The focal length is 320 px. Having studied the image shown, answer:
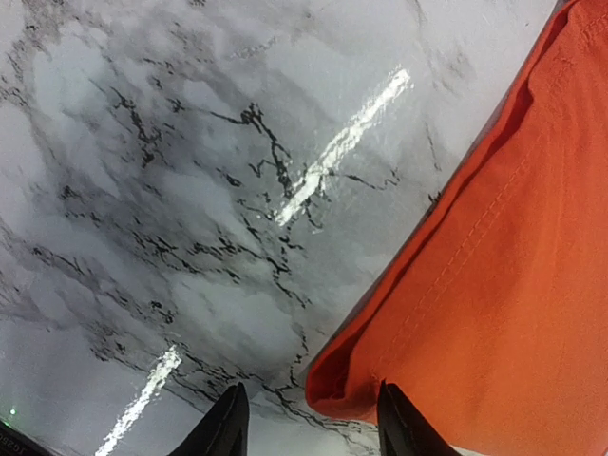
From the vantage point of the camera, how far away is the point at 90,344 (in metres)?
0.08

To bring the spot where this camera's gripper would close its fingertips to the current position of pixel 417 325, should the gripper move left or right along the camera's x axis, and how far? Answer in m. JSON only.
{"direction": "right", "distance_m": 0.034}

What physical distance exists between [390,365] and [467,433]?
82 mm

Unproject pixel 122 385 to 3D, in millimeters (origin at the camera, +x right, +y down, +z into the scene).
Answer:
(-64, 51, 87)

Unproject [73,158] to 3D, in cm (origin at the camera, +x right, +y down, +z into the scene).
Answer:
(-6.3, -2.0, 6.8)

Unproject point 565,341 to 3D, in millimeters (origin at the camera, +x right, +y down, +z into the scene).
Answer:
(139, 58, 129)

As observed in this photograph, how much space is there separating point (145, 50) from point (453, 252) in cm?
10.6

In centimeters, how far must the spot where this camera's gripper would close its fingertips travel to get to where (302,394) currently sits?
1.0

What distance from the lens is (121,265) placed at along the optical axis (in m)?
0.08

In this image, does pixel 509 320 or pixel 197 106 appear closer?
pixel 197 106

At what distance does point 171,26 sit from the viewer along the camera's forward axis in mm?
65

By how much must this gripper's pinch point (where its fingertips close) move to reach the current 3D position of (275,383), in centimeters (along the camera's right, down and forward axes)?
(-1.3, -0.4, 0.5)

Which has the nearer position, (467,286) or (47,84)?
(47,84)

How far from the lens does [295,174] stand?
82 millimetres

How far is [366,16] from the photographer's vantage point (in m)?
0.07

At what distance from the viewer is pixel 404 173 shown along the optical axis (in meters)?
0.09

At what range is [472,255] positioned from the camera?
0.10 metres

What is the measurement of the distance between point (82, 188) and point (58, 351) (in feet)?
0.19

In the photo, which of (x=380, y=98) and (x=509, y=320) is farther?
(x=509, y=320)

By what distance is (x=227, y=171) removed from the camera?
79mm

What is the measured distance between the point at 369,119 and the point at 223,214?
0.152 feet

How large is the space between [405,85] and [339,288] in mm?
62

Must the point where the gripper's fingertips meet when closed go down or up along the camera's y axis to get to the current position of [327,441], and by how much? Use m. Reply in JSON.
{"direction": "down", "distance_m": 0.030}

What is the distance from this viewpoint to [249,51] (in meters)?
0.07

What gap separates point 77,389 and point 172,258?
6.7 centimetres
